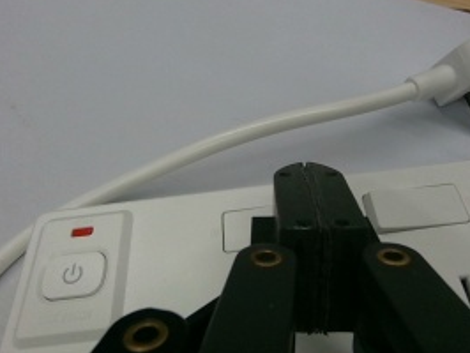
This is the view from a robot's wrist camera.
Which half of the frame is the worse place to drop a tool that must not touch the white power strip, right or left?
left
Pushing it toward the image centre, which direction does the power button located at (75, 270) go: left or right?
right
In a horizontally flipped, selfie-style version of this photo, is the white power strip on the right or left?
right
